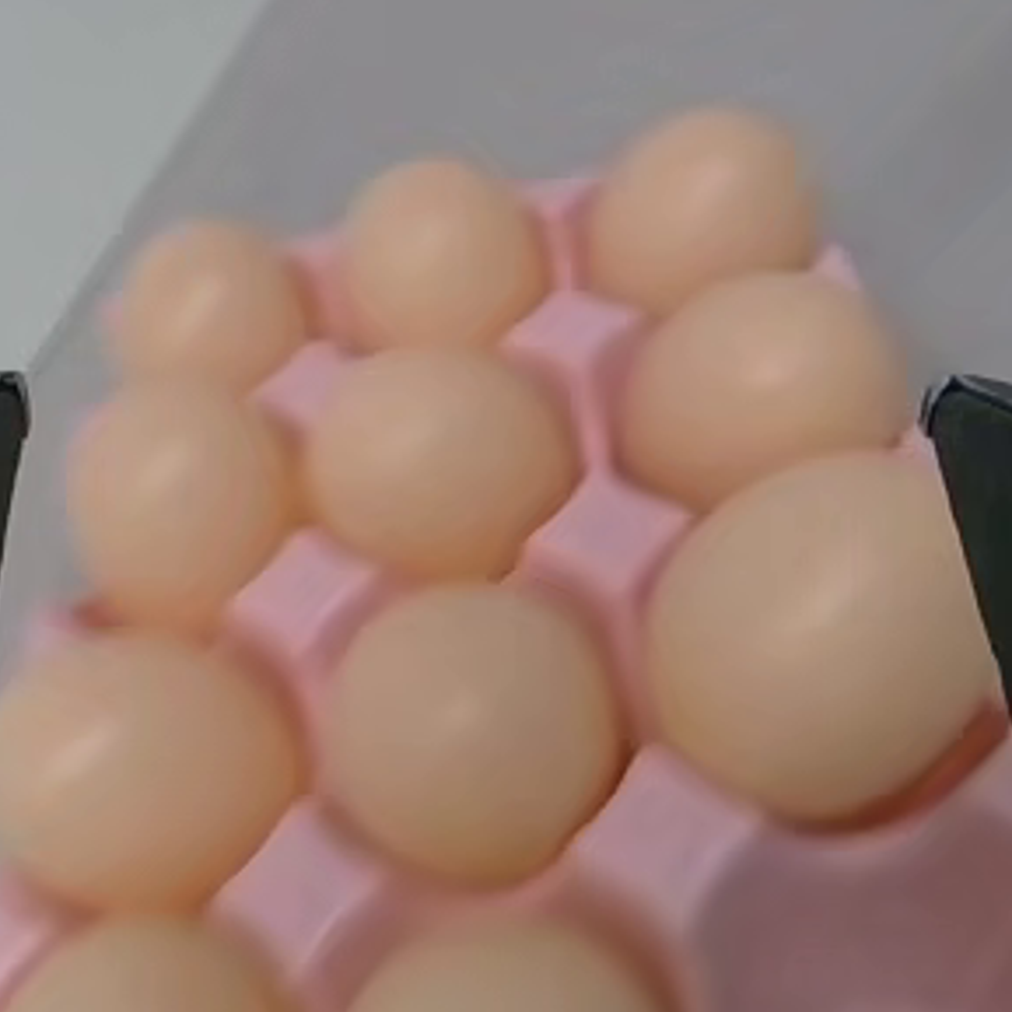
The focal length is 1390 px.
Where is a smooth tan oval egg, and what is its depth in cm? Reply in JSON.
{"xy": [817, 635], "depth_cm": 15.5}
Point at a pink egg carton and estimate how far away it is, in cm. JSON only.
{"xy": [887, 975], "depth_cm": 15.4}
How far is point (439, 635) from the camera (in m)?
0.171
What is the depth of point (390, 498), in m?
0.196
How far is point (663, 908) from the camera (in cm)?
15.2
